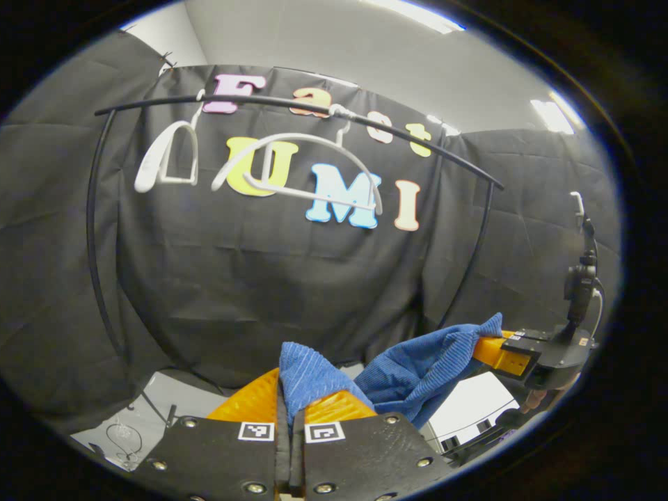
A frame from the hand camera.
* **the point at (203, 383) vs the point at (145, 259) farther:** The point at (203, 383)
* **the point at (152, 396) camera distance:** 33.7 centimetres
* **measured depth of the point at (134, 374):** 32.8 centimetres
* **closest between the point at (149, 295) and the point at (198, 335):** The point at (149, 295)
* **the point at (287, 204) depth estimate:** 49.4 centimetres
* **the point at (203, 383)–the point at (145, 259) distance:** 46.1 centimetres
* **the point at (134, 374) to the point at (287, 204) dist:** 69.0 centimetres
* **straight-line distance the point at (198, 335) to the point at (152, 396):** 31.2 centimetres
